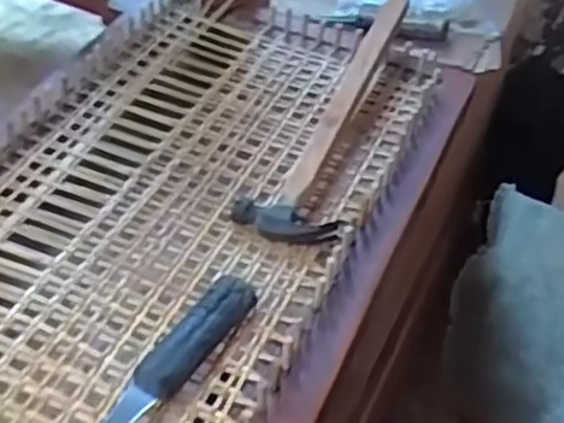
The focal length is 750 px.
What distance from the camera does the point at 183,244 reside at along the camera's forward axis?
18.89 inches

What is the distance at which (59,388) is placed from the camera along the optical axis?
398 mm

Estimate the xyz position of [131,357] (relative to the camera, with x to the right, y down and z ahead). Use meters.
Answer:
(-0.083, 0.081, 0.417)

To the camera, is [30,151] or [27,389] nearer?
[27,389]

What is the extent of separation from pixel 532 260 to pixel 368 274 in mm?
181

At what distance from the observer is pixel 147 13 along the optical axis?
62.9 centimetres

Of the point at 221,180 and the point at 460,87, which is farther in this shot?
the point at 460,87

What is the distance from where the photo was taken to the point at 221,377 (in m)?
0.41

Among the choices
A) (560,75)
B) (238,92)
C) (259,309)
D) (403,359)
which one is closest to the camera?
(259,309)

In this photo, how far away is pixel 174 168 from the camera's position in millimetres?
527

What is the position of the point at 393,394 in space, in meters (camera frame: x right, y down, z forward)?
(0.154, 0.253, 1.015)

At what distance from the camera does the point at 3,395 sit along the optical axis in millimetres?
395

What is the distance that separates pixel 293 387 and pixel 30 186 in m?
0.23

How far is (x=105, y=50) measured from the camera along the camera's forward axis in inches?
23.75

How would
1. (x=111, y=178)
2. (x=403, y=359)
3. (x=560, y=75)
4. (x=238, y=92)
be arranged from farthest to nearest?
(x=560, y=75), (x=403, y=359), (x=238, y=92), (x=111, y=178)

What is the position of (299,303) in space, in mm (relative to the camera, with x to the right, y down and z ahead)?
(11, 55, 449)

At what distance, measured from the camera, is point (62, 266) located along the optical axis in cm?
45.7

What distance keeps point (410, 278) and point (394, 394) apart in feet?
0.54

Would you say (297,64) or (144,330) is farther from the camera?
(297,64)

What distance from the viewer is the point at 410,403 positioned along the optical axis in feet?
3.34

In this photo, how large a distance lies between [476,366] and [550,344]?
6.8 centimetres

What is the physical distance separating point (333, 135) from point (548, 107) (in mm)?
761

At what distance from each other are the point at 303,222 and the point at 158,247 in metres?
0.10
